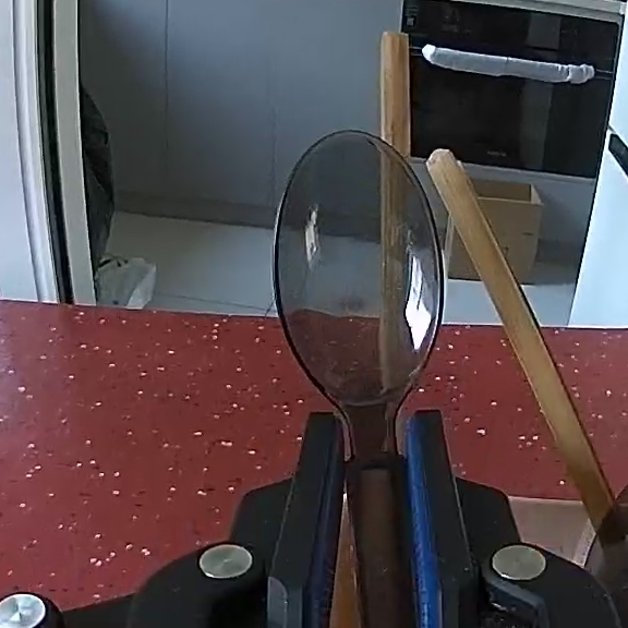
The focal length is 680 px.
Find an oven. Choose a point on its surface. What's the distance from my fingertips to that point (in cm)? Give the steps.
Where the fingertips would meet: pixel (375, 433), depth ≈ 13.1 cm
Oven: pixel (511, 85), depth ≈ 180.3 cm
Forward = object depth − fingertip depth = 180.3 − 13.1 = 167.2 cm
Right of the fingertips ≈ 37.5 cm
Down from the fingertips ≈ -51.3 cm
Distance = √(forward² + right² + down²) = √(167.2² + 37.5² + (-51.3)²) = 178.9 cm
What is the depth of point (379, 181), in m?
0.13
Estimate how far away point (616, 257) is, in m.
1.17
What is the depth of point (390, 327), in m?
0.12
